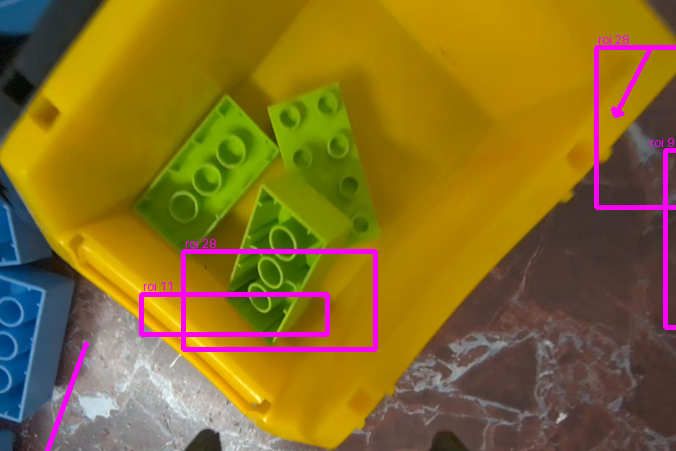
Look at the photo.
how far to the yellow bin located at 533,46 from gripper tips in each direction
The yellow bin located at 533,46 is 66 millimetres to the right, 92 millimetres up and 62 millimetres forward.

